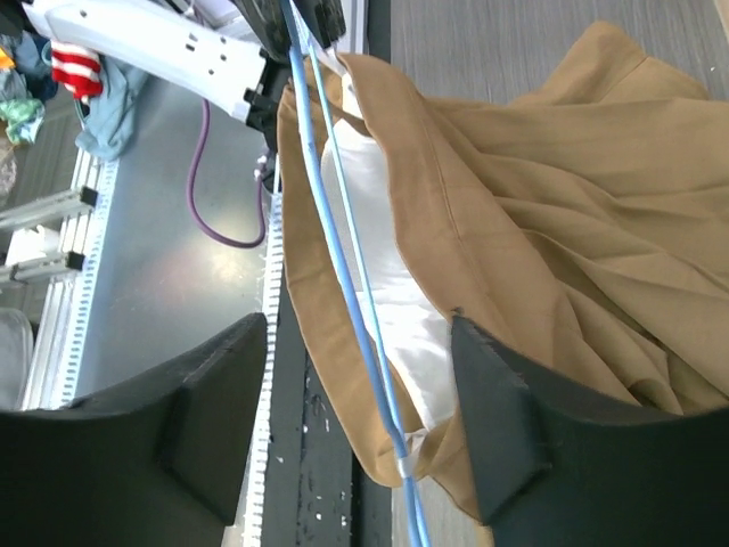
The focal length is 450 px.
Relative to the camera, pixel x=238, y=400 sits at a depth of 11.5 cm.
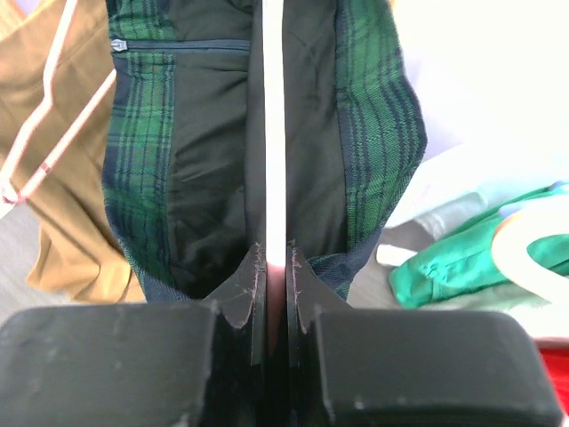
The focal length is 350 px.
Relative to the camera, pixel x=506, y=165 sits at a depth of 26.1 cm.
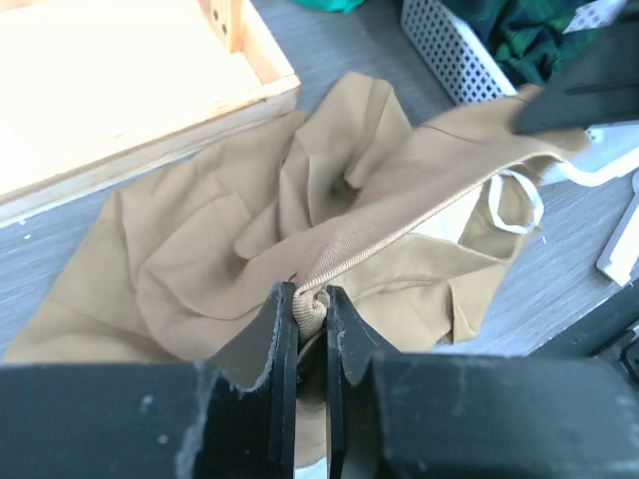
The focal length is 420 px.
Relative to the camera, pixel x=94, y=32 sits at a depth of 43.5 cm.
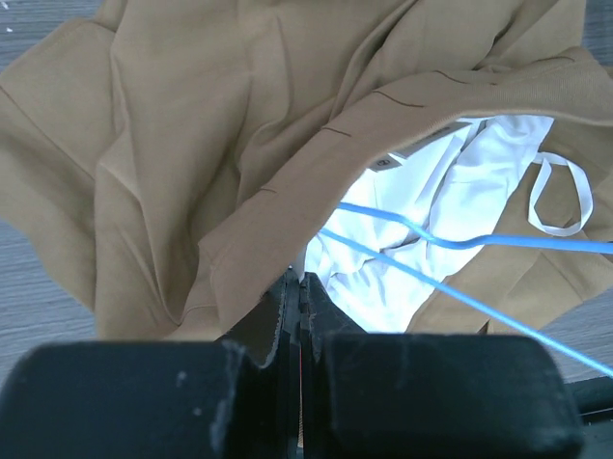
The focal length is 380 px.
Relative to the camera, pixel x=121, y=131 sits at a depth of 22.9 cm.
